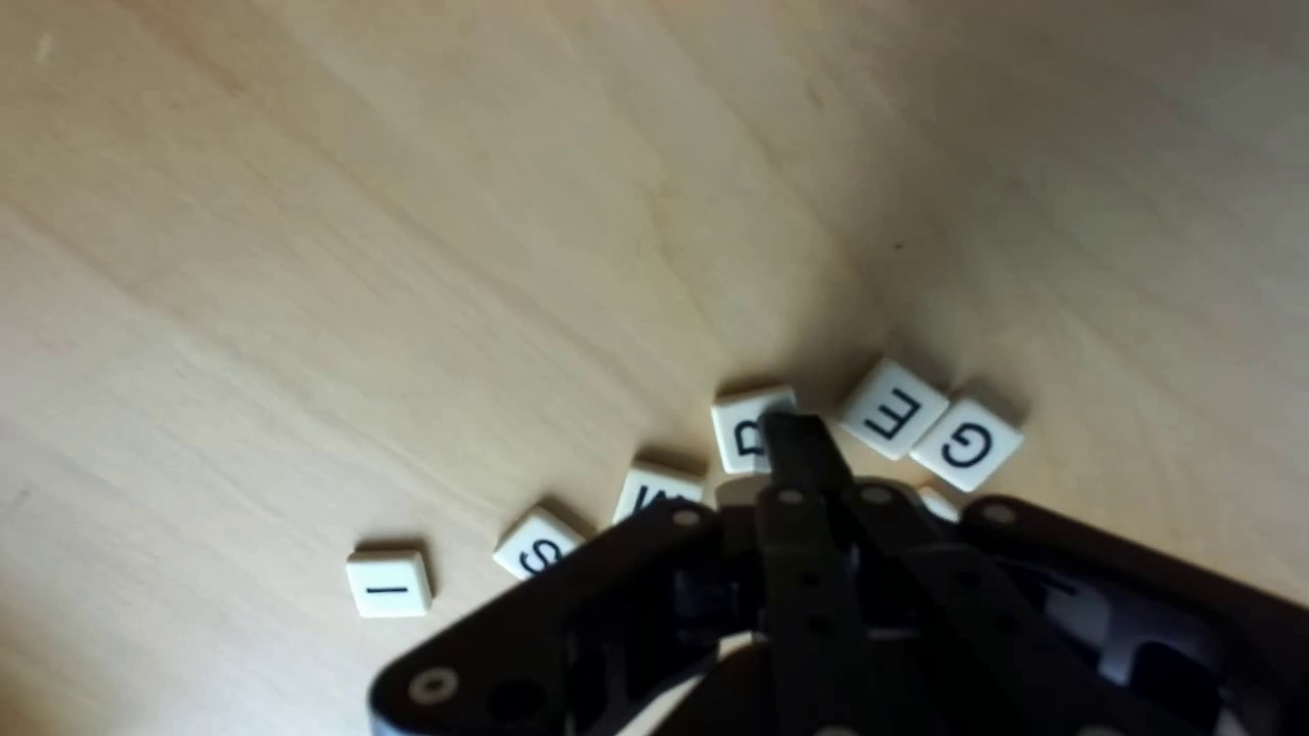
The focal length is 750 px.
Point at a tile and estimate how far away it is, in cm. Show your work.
Position in the image: (969, 443)
Edges: (940, 476), (994, 415)
Apparent size = √((994 − 940)² + (476 − 415)²) = 81 px
Physical size ≈ 1.8 cm
Distance = focal length × physical size ÷ apparent size = 750 × 1.8 ÷ 81 = 16.7 cm
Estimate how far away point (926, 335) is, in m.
0.16
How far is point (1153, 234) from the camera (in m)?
0.15
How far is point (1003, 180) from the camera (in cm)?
14.9
